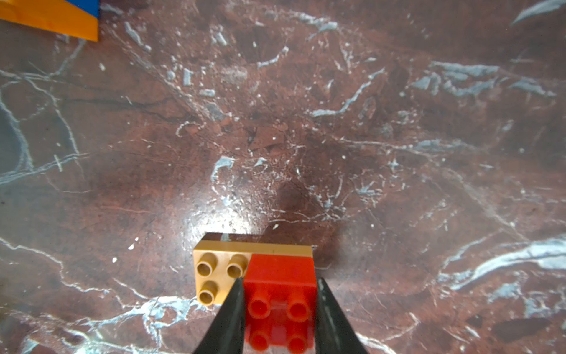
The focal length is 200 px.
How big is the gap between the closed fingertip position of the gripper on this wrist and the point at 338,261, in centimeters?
3.8

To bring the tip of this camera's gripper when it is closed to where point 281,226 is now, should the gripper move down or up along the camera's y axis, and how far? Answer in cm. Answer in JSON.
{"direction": "up", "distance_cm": 2.4}

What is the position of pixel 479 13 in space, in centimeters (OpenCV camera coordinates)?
(8.6, -6.3, 8.4)

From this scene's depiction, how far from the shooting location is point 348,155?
100 millimetres

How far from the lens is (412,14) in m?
0.086

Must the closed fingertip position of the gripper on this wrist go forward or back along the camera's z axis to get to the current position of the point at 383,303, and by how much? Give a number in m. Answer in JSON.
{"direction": "forward", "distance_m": 0.020}

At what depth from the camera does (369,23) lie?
8.8 cm

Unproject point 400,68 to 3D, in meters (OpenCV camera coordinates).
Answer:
(0.056, -0.045, 0.090)

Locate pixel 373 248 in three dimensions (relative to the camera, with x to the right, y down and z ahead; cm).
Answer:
(5.2, 3.8, 10.9)

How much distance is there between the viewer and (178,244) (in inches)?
4.62

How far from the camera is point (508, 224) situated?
101 millimetres

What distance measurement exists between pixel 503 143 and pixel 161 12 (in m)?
0.171

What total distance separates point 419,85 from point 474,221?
7.1cm

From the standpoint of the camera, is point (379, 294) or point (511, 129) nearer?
point (511, 129)

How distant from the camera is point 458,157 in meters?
0.096

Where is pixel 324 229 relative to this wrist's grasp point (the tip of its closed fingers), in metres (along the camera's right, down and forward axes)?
(0.024, -0.022, 0.013)

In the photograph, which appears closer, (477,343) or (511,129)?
(511,129)

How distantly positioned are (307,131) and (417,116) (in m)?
0.052

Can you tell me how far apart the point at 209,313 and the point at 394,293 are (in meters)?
0.112

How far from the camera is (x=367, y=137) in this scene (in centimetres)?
9.8

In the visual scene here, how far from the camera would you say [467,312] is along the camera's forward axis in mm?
112

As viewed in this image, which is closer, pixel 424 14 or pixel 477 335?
pixel 424 14

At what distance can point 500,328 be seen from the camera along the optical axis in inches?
4.44

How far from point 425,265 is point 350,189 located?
2.29 inches

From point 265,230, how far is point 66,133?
0.393ft
